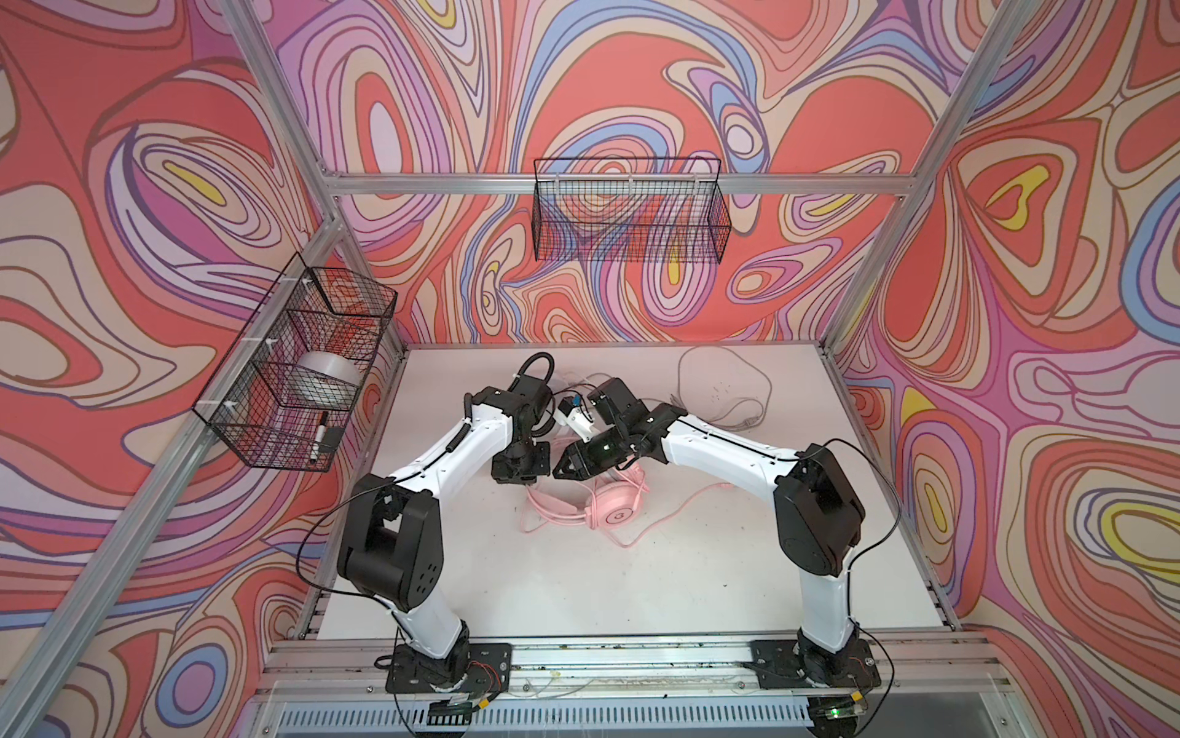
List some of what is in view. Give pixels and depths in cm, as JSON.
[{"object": "grey white headphone cable", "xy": [770, 393], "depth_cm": 114.1}]
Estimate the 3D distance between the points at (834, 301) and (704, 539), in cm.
74.1
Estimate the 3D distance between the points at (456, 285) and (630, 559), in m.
0.77
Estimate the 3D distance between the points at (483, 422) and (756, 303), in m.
0.88
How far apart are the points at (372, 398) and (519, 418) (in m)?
0.67
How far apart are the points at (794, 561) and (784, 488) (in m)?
0.11
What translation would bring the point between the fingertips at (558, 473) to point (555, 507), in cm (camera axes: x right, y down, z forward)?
-0.3, 5.3, -4.1
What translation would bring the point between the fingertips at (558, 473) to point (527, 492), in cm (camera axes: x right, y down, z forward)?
-5.6, 3.1, -2.0
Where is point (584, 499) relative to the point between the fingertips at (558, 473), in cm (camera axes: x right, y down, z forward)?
4.9, 4.1, -3.6
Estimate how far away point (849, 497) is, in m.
0.53
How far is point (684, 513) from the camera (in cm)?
94.1
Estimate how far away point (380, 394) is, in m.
1.18
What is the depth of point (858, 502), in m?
0.54
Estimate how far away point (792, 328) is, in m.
1.27
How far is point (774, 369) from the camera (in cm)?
119.7
